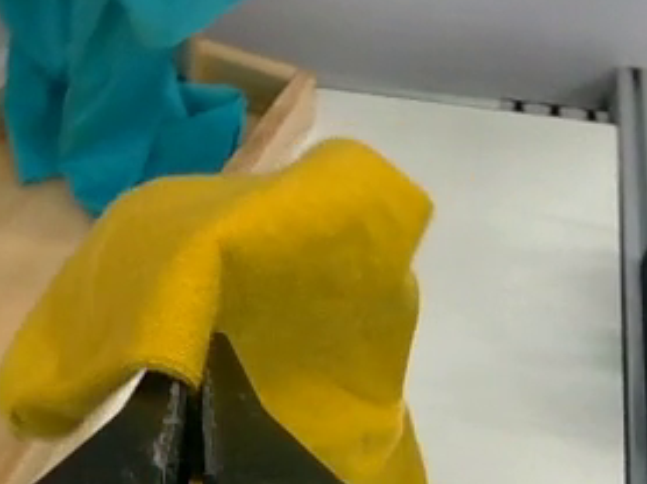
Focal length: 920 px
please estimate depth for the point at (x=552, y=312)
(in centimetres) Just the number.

64.4

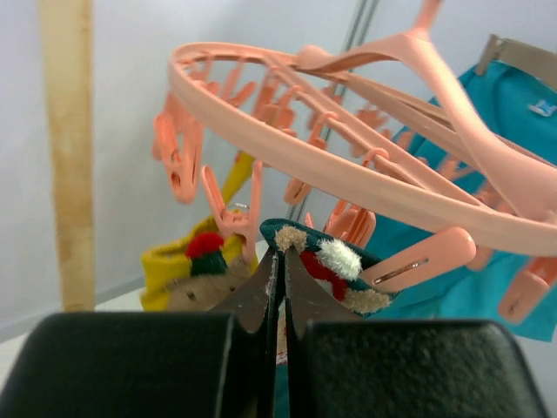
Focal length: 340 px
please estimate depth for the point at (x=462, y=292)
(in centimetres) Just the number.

39.7

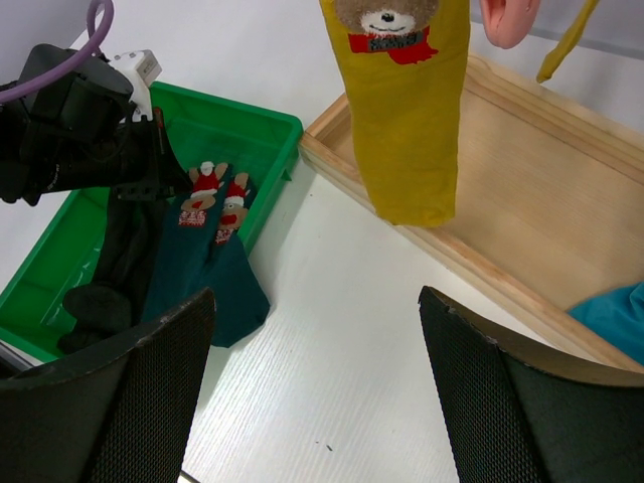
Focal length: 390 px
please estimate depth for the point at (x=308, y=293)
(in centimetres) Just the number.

46.4

